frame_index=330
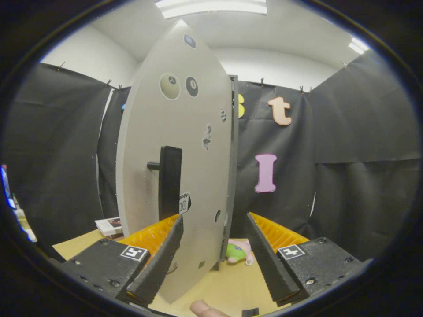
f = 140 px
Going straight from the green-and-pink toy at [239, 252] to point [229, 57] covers 198 cm.
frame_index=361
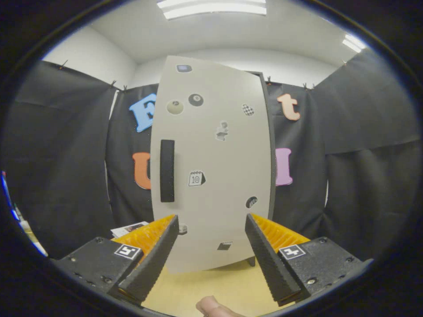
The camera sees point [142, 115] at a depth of 101 cm.
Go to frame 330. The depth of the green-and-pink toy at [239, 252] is 58 cm.
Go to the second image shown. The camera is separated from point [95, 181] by 81 cm.
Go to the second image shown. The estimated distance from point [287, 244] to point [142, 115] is 122 cm.
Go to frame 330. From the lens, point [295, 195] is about 90 cm away.
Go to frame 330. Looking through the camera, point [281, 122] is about 95 cm away.
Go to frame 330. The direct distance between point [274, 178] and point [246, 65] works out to 130 cm.
